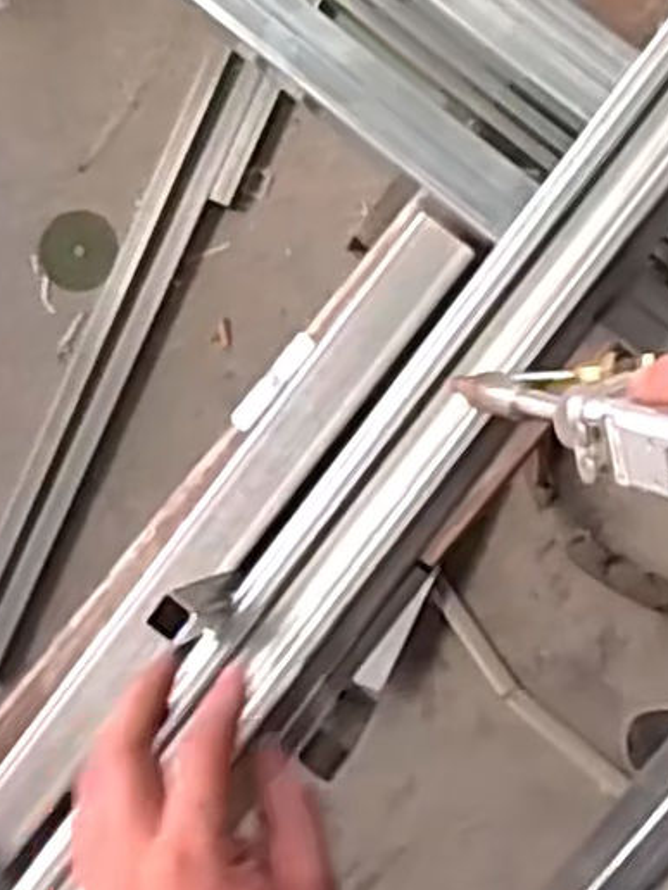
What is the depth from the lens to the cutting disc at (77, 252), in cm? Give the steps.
Edge pixels: (77, 209), (77, 295)
Physical size across the line of sight ≈ 10.0 cm
Apparent size = 295 − 209 = 86 px
Focal length ≈ 1270 px
Depth = focal length × physical size / apparent size = 1270 × 10.0 / 86 = 147.7 cm
